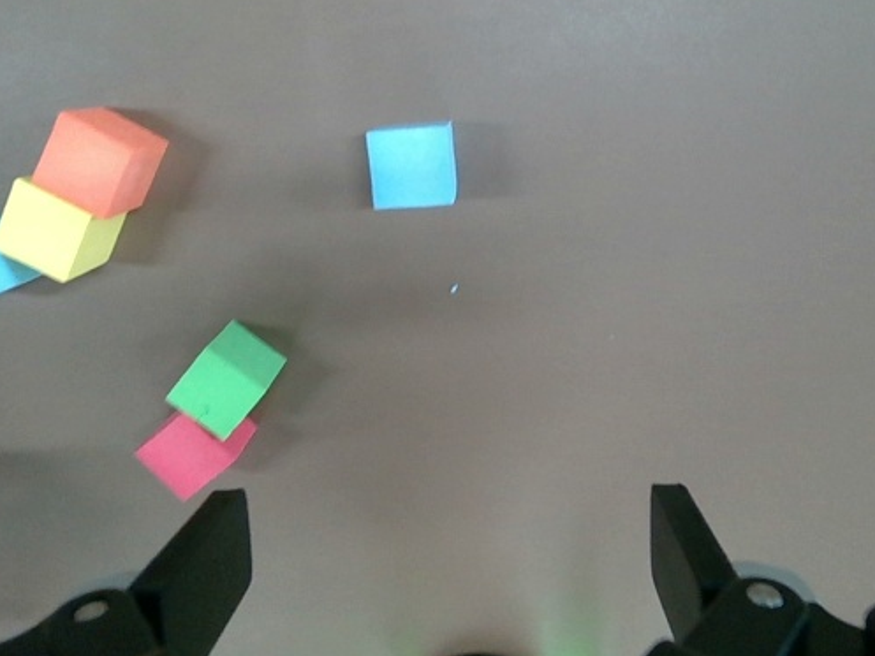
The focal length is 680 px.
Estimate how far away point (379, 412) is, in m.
0.62
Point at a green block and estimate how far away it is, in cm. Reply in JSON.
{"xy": [231, 375], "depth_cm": 54.6}
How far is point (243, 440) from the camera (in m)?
0.59
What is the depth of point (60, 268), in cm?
52.3
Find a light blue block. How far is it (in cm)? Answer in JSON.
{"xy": [411, 155], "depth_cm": 50.6}
